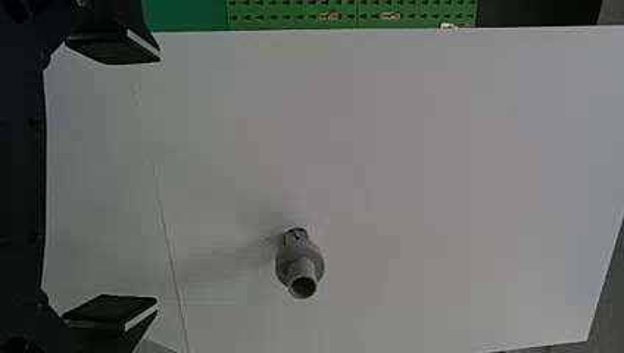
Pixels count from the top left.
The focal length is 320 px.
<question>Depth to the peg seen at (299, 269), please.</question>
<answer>Maybe 390 mm.</answer>
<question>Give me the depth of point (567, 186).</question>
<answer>I'd say 532 mm.</answer>
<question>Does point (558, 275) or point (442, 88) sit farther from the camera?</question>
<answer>Point (558, 275) is the more distant one.</answer>
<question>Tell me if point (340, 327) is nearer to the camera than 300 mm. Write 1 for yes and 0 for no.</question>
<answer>0</answer>
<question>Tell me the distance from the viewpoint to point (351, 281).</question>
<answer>That's 539 mm.</answer>
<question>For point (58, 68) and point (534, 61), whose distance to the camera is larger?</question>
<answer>Point (534, 61), it's more distant.</answer>
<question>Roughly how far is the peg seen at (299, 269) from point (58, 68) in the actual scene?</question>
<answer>Approximately 394 mm.</answer>
